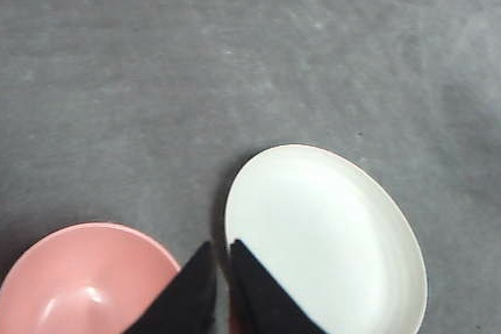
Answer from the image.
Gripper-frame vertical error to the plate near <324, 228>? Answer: In the tool frame, the vertical correction needed to align with the plate near <324, 228> is 19.0 centimetres down.
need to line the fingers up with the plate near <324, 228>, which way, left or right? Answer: In the photo, the plate near <324, 228> is found to the right of the gripper.
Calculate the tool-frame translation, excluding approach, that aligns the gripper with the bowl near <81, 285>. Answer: Aligning the claw with the bowl near <81, 285> in the gripper's own frame takes 10.0 centimetres left and 15.9 centimetres down.
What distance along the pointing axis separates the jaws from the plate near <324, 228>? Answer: The fingertips would draw level with the plate near <324, 228> after a forward move of 32.8 centimetres.
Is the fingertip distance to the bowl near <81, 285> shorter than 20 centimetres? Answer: No.
